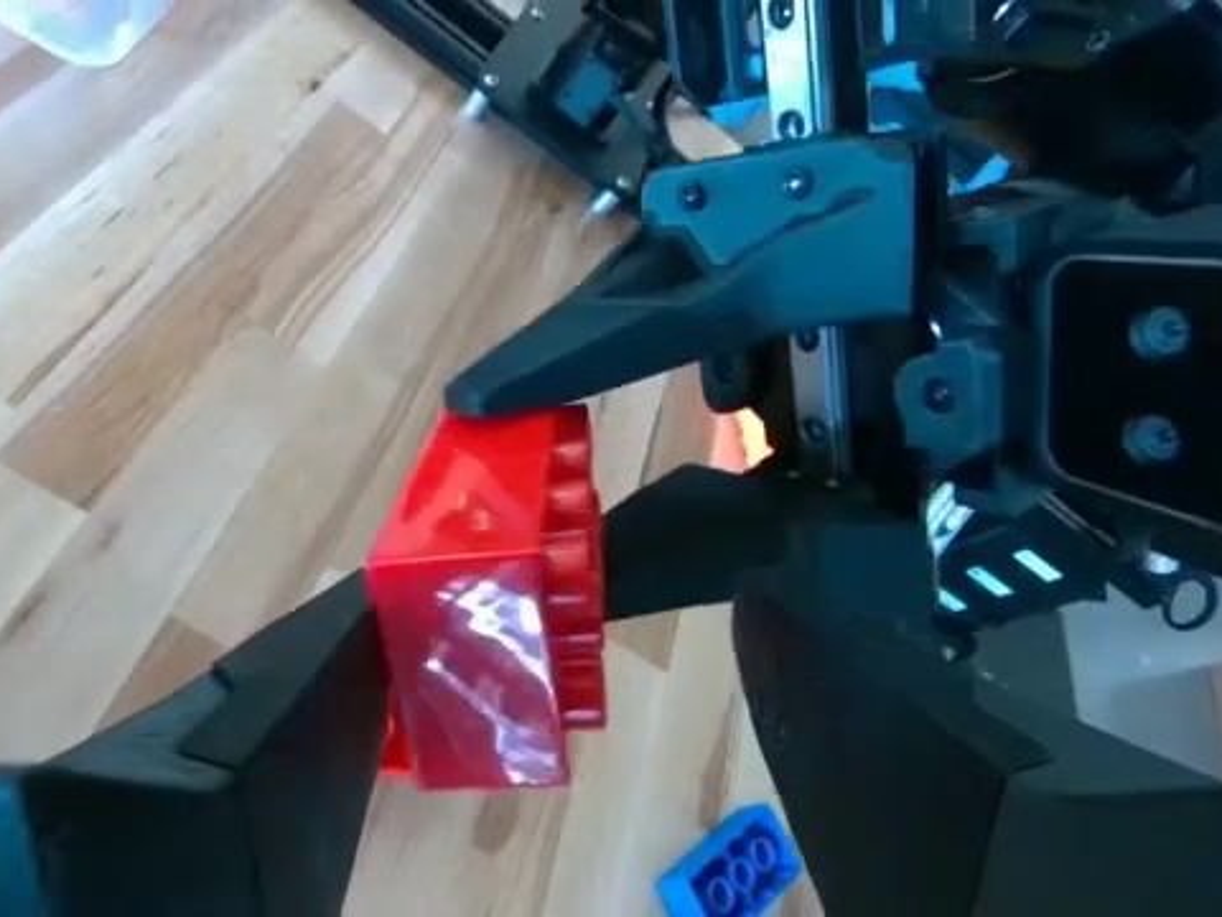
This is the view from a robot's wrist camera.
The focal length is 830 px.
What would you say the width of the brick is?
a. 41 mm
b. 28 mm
b.
